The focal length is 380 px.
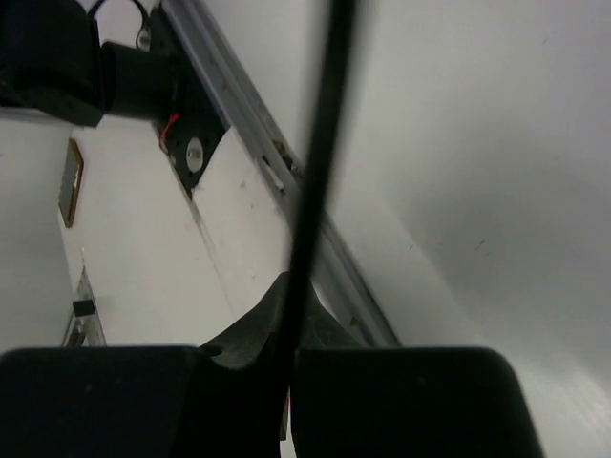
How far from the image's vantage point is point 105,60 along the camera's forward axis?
0.304 m

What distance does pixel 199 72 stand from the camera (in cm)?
32.5

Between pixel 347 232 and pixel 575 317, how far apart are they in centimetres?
11.4

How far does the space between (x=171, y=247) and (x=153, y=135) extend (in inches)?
5.15

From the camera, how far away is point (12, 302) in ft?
3.464

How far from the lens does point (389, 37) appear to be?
0.188 metres

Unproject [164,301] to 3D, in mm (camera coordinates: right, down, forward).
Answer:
(-161, 79, 426)

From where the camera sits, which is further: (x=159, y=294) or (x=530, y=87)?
(x=159, y=294)

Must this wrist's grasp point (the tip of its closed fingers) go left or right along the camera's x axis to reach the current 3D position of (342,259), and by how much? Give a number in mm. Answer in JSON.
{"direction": "right", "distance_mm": 26}

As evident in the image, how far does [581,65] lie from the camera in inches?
5.09

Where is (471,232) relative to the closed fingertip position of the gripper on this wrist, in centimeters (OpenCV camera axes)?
(7.6, -1.9, 1.3)

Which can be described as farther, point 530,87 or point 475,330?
point 475,330

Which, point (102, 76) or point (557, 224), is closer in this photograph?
point (557, 224)

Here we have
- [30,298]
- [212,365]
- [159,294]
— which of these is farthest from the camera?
[30,298]

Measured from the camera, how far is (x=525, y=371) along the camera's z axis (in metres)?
0.149

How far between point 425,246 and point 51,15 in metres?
0.297

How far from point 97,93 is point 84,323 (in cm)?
49.2

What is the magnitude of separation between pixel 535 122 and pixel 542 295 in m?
0.066

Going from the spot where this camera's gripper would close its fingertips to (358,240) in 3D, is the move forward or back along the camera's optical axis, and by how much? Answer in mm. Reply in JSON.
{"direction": "forward", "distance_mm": 61}

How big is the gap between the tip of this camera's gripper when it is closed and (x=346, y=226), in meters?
0.077

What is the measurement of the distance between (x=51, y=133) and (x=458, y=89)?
781 mm

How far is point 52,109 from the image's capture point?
0.951 feet

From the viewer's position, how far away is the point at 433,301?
17.8cm

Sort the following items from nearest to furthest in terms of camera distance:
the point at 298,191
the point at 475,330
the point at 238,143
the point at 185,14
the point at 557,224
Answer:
the point at 557,224 → the point at 475,330 → the point at 298,191 → the point at 238,143 → the point at 185,14

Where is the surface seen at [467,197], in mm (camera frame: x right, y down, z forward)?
(69, -15, 163)

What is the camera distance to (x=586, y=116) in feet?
0.424

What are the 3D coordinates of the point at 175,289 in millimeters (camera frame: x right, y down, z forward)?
(-141, 62, 402)
